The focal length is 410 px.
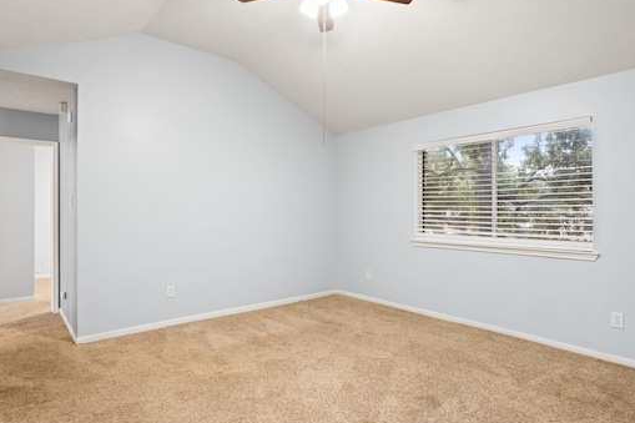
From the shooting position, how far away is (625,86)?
3.05 metres

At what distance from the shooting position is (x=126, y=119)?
152 inches

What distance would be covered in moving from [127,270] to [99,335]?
24.1 inches

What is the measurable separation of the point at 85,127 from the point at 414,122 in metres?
3.33

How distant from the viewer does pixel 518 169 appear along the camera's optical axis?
378 cm

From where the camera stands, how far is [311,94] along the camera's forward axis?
4.82 meters

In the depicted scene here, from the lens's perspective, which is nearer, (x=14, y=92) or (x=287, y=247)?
(x=14, y=92)

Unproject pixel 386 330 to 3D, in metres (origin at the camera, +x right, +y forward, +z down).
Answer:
(0.67, 3.96, 1.15)

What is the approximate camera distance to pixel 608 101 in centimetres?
314

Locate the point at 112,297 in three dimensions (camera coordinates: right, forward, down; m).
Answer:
(-1.89, 3.78, 0.80)

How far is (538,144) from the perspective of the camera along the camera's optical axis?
3.62 metres

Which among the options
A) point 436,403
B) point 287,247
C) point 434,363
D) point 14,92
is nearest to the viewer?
point 436,403

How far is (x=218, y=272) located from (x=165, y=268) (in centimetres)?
59

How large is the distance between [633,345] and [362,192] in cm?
310

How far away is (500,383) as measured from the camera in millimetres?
2741

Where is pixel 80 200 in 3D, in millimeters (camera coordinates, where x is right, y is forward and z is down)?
(-2106, 3626, -100)

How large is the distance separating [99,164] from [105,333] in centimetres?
155

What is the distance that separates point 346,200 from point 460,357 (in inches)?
107

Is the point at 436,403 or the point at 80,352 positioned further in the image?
the point at 80,352

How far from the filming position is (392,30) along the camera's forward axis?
341 cm

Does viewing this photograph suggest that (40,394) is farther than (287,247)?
No

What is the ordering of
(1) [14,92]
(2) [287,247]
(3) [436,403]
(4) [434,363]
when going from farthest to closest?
(2) [287,247] → (1) [14,92] → (4) [434,363] → (3) [436,403]

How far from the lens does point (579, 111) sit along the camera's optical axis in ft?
10.8
